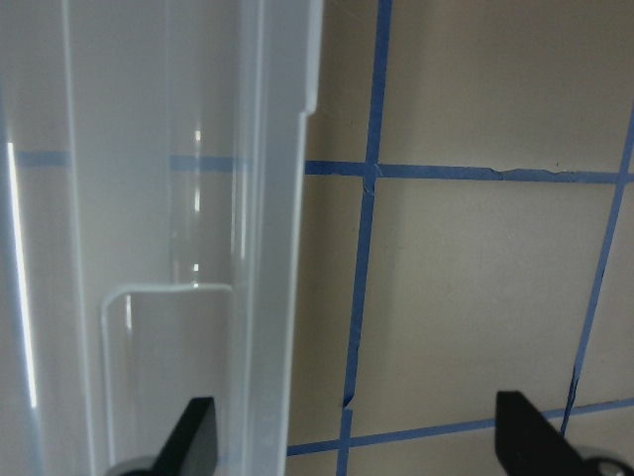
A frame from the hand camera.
(1) Distance from the surface at (475, 94) to the surface at (363, 275)?
Solution: 0.161 meters
(2) How far would I have to move to get from the surface at (615, 43) to the surface at (252, 312) in a straight line?
Solution: 0.359 meters
(3) Say which is more distant from the camera: the surface at (325, 18) or the surface at (363, 275).
Solution: the surface at (363, 275)
(4) What is the Euclidean distance between the surface at (590, 430) and the surface at (325, 18)?
Solution: 0.485 meters
